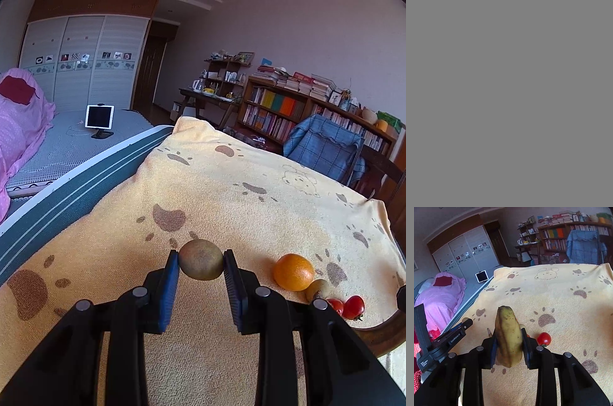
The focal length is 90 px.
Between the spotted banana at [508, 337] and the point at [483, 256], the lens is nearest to the spotted banana at [508, 337].
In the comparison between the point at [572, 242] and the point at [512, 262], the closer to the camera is the point at [572, 242].
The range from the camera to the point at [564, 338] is 6.8 inches.
